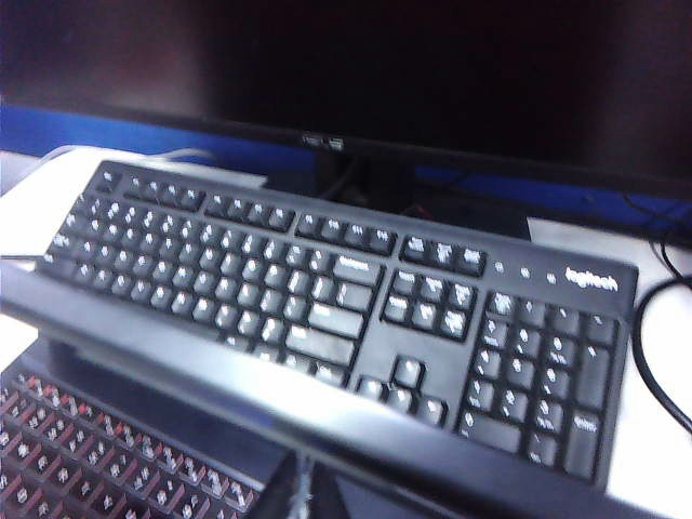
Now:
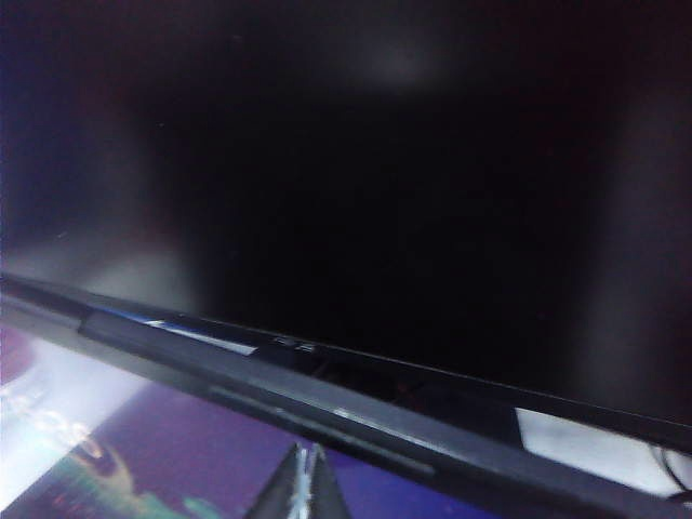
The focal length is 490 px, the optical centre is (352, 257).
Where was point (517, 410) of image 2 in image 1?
[528, 218]
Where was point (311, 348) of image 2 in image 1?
[340, 144]
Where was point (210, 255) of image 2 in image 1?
[231, 46]
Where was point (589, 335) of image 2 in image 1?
[624, 96]
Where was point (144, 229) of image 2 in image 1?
[158, 21]
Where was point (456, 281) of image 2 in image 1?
[494, 48]
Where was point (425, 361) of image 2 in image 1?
[454, 146]
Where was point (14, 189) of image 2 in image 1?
out of view
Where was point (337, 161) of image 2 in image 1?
out of view
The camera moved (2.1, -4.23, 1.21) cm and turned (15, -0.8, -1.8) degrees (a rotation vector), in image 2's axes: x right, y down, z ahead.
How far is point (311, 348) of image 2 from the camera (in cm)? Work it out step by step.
In image 1: (340, 144)
Lens distortion: small
Without the rotation = (340, 144) rotated by (-15, 0.8, 1.8) degrees = (349, 274)
Shift in y = 274 - 348 = -74 px
Pixels from centre = 274 - 257 = 17 px
Depth = (focal length * move down - pixels from centre * move ahead) / shift = (490 * (-4.23) - 17 * 1.21) / (-74) = (-2072.7 - 20.57) / (-74) = -2093.27 / (-74) = 28.3 cm
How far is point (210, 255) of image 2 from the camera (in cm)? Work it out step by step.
In image 1: (231, 46)
Lens distortion: small
Without the rotation = (231, 46) rotated by (-15, 0.8, 1.8) degrees = (251, 183)
Shift in y = 183 - 255 = -72 px
Pixels from centre = 183 - 257 = -74 px
Depth = (focal length * move down - pixels from centre * move ahead) / shift = (490 * (-4.23) - (-74) * 1.21) / (-72) = (-2072.7 - (-89.54)) / (-72) = -1983.16 / (-72) = 27.5 cm
